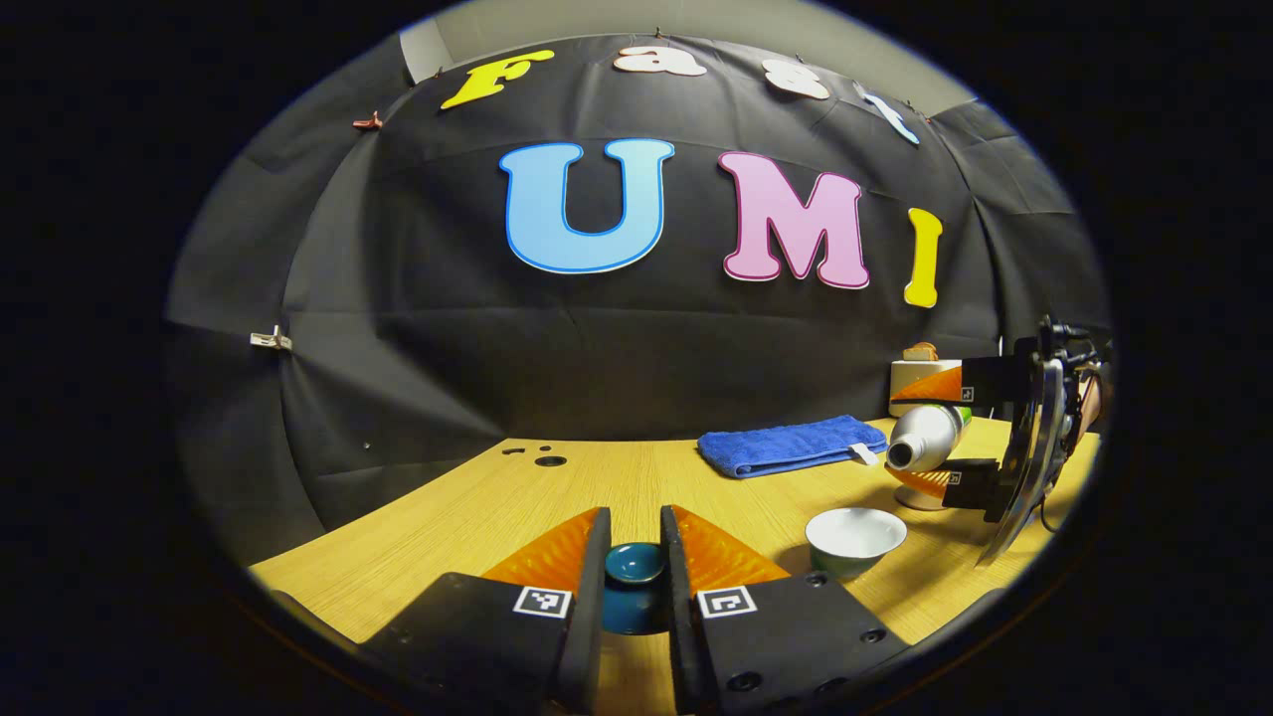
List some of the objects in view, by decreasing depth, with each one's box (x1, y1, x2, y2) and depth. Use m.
- pink letter M: [718, 152, 869, 289], 0.505 m
- blue letter U: [499, 138, 674, 273], 0.504 m
- blue towel: [698, 416, 887, 478], 0.461 m

